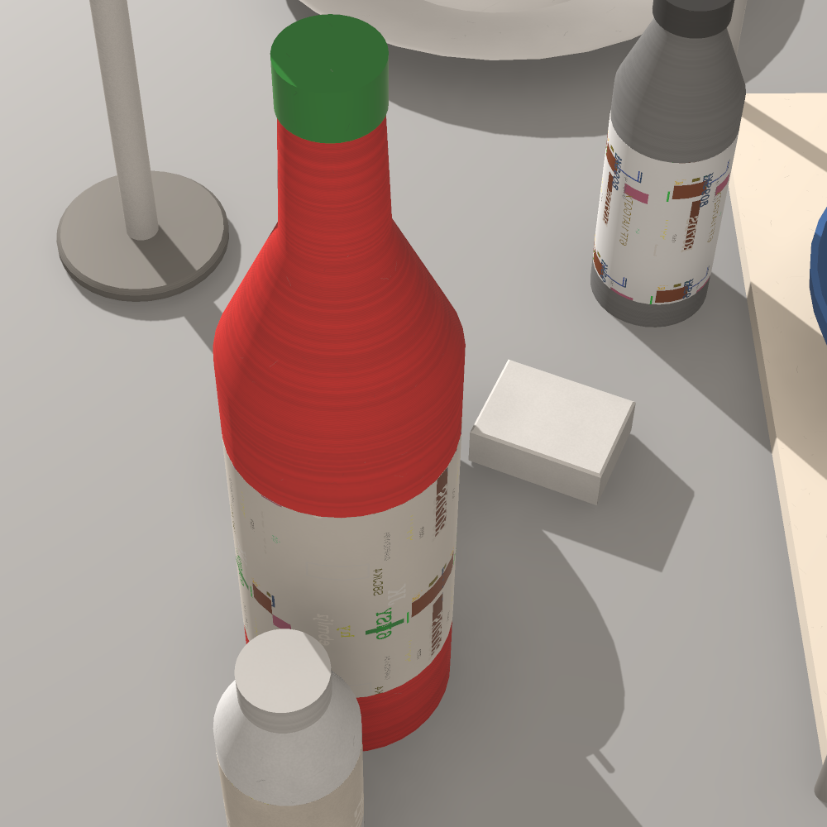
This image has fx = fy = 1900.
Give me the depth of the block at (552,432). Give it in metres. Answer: 0.760
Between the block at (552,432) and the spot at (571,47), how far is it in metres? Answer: 0.230
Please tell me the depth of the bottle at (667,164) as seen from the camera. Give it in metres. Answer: 0.745
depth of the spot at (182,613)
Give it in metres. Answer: 0.730
